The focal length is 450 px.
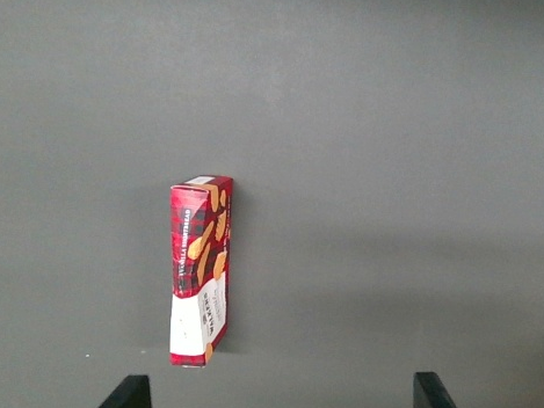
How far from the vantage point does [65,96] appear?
0.536m

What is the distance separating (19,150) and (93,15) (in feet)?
0.580

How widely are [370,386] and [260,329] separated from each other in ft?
0.550

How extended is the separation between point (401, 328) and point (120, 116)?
1.399ft

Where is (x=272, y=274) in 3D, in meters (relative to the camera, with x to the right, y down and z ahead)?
(0.001, 0.087, 0.556)

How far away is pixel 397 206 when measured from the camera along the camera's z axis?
20.68 inches

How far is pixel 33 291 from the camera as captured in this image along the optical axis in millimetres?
586

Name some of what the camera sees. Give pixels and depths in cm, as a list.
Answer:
- red snack box [202, 270]: 50.8 cm

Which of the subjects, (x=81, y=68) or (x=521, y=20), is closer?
(x=521, y=20)

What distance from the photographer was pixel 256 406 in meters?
0.596

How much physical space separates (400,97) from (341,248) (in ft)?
0.617

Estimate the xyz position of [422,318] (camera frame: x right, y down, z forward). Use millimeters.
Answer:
(192, 146, 551)

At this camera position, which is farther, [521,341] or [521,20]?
[521,341]

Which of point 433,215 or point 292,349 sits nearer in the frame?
point 433,215

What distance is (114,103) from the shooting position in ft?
1.746

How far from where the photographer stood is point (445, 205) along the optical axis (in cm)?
51.9

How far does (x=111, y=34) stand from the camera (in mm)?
519

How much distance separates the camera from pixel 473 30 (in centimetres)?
47.9
